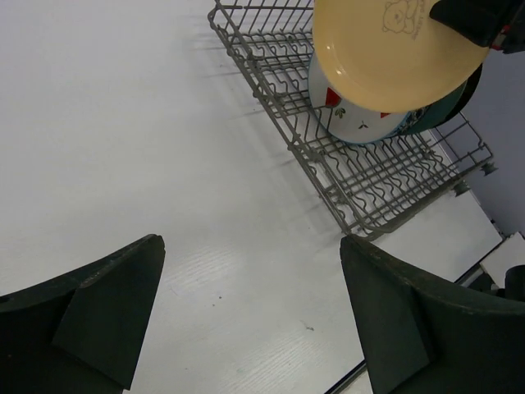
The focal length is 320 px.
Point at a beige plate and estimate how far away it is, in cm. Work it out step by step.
Position in the image: (389, 57)
Edge pixels: (317, 56), (486, 56)
Size in pixels = 486 - 317 = 169 px
True size ~ 17.6 cm
Distance = focal length * true size / size in pixels = 320 * 17.6 / 169 = 33.3 cm
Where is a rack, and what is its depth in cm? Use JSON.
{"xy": [374, 186], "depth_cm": 56.7}
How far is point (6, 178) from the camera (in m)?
0.337
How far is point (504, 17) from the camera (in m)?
0.266
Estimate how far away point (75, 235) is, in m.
0.342
